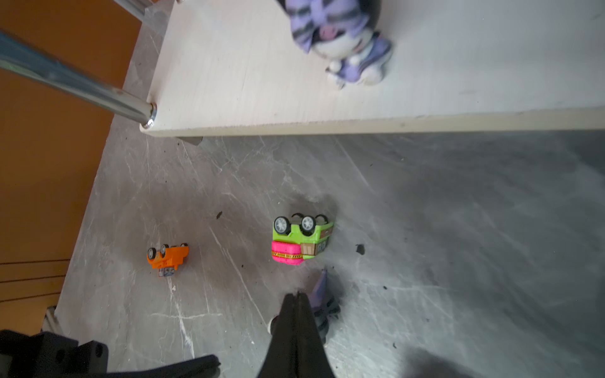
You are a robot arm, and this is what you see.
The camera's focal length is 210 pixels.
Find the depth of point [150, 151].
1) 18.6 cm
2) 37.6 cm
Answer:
2
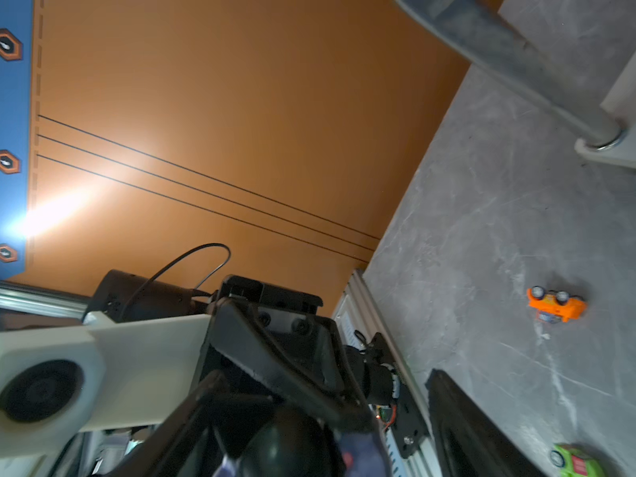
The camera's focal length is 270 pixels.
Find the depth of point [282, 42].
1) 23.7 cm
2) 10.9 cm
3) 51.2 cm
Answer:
3
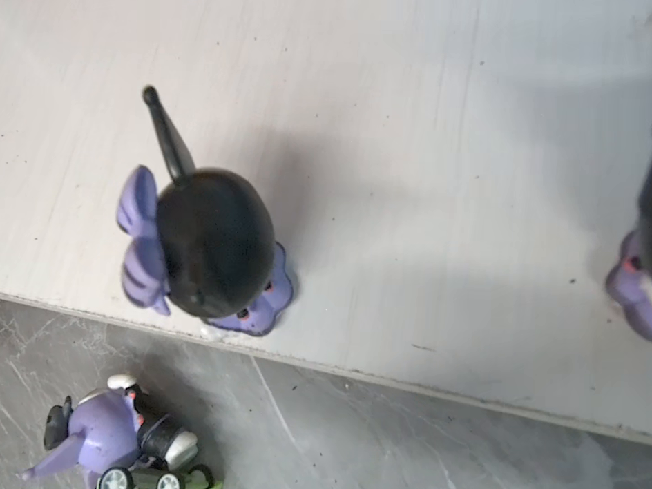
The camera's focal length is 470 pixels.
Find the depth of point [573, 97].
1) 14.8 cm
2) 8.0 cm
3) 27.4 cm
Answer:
1
